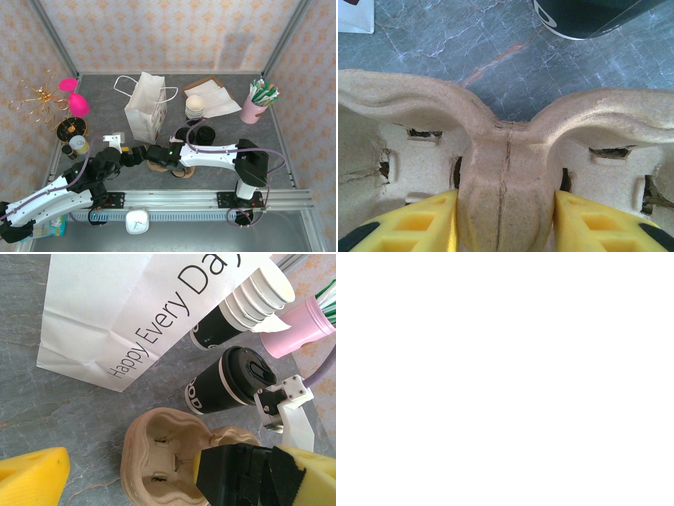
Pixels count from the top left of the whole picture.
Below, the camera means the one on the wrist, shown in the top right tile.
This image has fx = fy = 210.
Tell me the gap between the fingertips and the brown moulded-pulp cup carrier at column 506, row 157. 2.7 cm
